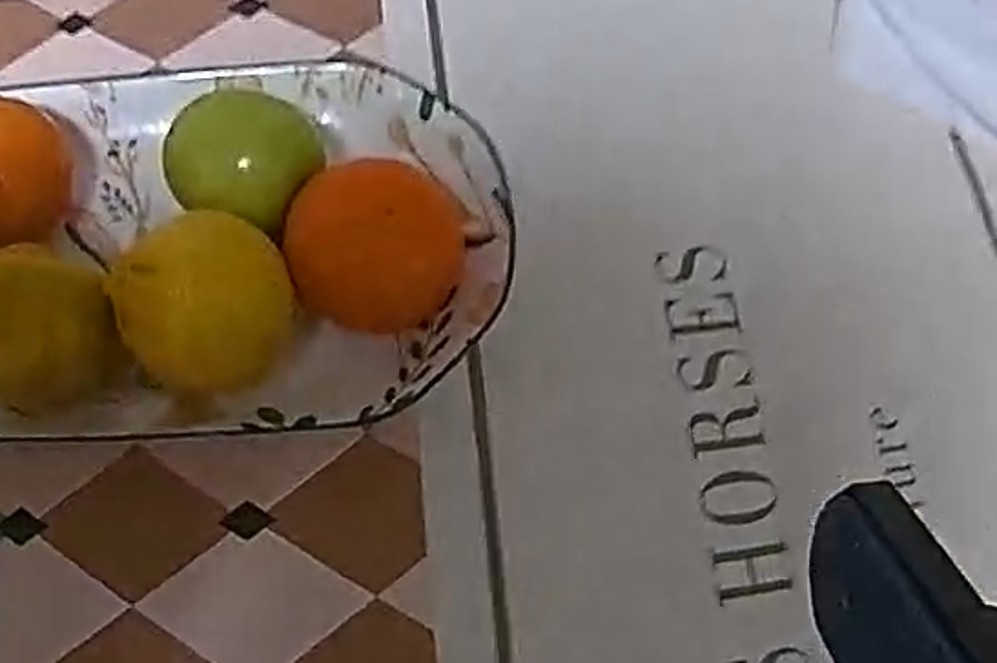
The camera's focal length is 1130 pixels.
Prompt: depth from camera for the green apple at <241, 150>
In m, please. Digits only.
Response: 0.389

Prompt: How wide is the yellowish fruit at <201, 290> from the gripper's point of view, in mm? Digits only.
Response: 58

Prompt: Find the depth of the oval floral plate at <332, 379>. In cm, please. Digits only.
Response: 38.3

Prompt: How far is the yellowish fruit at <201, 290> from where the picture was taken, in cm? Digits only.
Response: 34.8

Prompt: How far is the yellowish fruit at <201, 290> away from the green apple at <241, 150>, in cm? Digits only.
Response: 6.1

